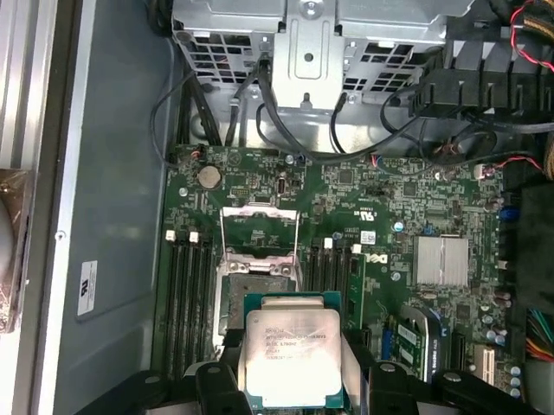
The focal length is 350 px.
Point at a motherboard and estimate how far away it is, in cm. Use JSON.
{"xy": [401, 239], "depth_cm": 30.3}
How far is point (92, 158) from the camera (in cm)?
19.3
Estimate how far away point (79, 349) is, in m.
0.194
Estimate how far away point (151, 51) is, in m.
0.265
